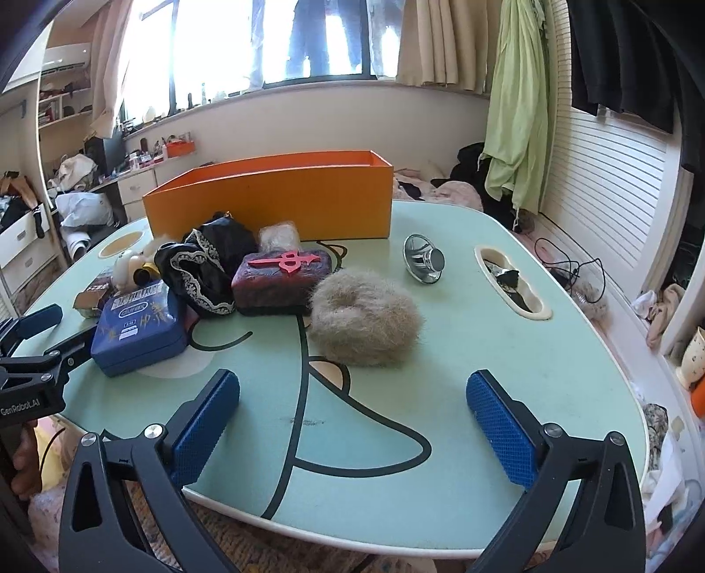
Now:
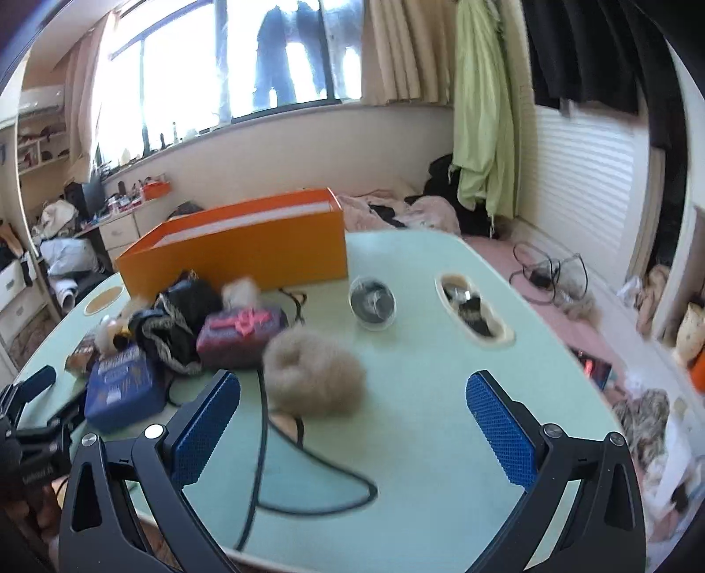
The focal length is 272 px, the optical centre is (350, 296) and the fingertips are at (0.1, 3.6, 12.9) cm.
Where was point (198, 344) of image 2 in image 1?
[233, 281]
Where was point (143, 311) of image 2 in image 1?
[173, 243]
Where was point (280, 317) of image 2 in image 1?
[327, 260]
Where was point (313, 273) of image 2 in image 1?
[355, 228]
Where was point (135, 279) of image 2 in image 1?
[162, 219]
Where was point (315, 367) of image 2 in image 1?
[374, 307]
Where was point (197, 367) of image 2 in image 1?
[229, 307]
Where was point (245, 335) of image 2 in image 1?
[291, 273]
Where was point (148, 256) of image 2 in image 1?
[180, 193]
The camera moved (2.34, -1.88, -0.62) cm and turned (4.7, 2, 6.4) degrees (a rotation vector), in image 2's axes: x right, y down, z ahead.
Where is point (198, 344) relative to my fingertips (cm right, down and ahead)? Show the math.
In image 1: (233, 281)
Lens distortion: too large to triangulate
Depth by eye ≈ 14.6 cm
Right of the camera ≈ -9.3 cm
Down from the camera ≈ 2.9 cm
Offset = (right, down, depth) − fingertips = (-9.3, 2.9, 14.6) − (0.1, 3.6, 12.9) = (-9.4, -0.7, 1.7) cm
If I closed now, would that point be between the fingertips? no
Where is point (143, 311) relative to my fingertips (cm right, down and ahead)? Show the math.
In image 1: (173, 243)
Lens distortion: too large to triangulate
Depth by eye ≈ 14.6 cm
Right of the camera ≈ -14.1 cm
Down from the camera ≈ 1.0 cm
Offset = (right, down, depth) − fingertips = (-14.1, 1.0, 14.6) − (0.1, 3.6, 12.9) = (-14.2, -2.6, 1.7) cm
If I closed now, would that point be between the fingertips? no
